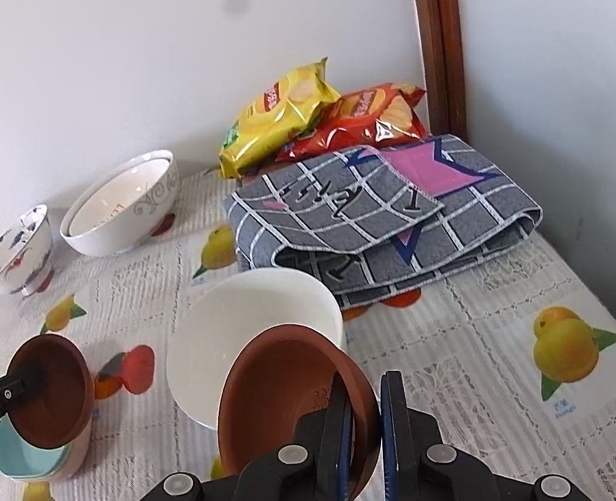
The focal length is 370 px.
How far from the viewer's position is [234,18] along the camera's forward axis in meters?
0.473

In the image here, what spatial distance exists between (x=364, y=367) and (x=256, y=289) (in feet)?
0.315

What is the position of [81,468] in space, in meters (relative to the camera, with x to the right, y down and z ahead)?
(-0.213, 0.182, 0.241)

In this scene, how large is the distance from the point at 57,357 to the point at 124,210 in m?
0.241

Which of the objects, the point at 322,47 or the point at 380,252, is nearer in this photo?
the point at 380,252

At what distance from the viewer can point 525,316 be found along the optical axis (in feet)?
0.796

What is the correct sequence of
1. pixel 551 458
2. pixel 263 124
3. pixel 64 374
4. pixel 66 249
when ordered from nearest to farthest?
pixel 551 458 → pixel 64 374 → pixel 263 124 → pixel 66 249

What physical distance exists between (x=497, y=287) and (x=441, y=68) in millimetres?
439

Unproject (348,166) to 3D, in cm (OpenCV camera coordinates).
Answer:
(3.9, -8.5, 36.7)

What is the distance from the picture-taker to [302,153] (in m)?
0.471

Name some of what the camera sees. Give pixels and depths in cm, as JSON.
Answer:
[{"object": "lighter brown bowl", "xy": [288, 396], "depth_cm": 13.2}]

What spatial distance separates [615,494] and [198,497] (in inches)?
9.26

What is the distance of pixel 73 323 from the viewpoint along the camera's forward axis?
388 mm

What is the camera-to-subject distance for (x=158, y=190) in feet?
1.412

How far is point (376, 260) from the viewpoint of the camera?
0.989 feet

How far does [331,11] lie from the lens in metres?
0.492

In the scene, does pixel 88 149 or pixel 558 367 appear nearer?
pixel 558 367

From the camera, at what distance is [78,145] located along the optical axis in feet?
1.710
